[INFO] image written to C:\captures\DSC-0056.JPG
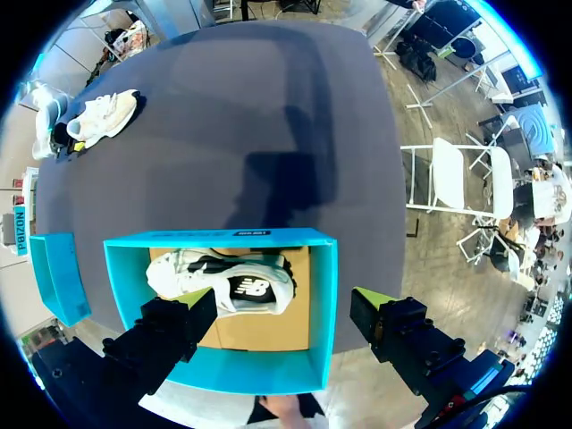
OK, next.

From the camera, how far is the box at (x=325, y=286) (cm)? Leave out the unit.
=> 25.9
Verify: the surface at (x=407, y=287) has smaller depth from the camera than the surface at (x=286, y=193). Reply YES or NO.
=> NO.
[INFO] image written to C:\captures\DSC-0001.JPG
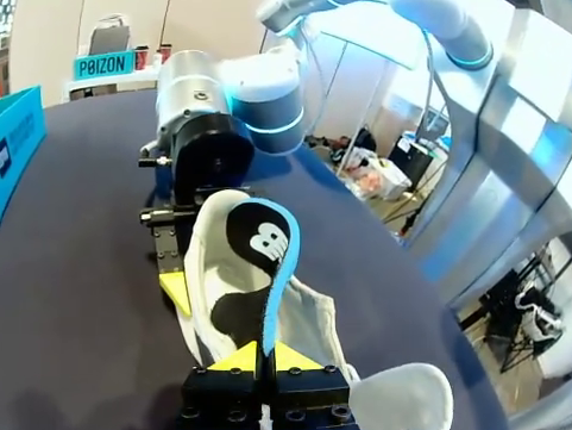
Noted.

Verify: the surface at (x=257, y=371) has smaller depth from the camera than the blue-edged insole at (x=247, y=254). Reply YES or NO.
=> YES.
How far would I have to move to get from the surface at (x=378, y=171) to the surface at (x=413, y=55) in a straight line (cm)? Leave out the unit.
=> 110.7
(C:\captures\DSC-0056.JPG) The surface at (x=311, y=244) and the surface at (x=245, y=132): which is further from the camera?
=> surface at (x=245, y=132)
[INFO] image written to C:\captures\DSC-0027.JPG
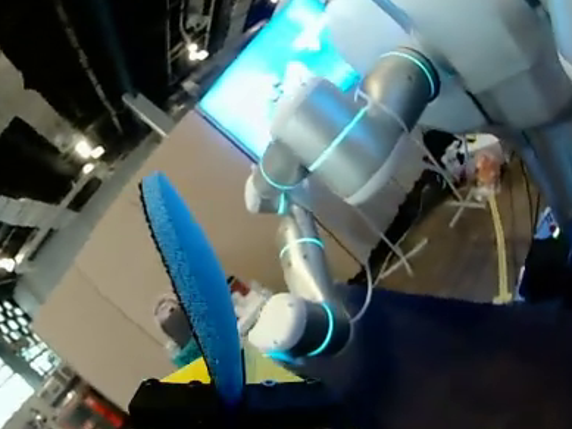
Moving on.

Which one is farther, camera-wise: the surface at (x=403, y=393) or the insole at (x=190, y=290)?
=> surface at (x=403, y=393)
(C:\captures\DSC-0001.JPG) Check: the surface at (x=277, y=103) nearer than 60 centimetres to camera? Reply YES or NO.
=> YES.
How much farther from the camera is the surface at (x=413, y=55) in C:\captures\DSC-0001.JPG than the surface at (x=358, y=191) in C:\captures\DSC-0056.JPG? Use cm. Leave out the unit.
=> 104.8
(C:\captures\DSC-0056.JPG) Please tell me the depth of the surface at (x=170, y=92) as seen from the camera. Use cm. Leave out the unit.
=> 33.5
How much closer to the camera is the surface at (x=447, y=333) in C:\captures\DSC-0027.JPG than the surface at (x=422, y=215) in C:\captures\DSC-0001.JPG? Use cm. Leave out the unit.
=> 16.0
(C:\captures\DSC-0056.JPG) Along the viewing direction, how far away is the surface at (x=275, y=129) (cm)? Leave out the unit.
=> 35.7
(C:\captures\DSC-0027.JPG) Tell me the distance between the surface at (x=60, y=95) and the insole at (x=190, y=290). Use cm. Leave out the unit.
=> 579.5
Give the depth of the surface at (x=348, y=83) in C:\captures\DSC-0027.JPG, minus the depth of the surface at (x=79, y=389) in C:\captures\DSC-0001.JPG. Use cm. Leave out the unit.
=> 169.1
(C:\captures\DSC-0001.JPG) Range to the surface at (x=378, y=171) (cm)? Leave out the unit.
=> 216.7
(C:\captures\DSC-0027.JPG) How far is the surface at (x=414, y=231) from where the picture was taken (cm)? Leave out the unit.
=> 240.6
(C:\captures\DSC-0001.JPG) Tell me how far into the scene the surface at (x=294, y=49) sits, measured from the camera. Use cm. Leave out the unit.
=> 45.2
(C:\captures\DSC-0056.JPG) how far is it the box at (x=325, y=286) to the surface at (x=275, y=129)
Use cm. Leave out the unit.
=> 30.7
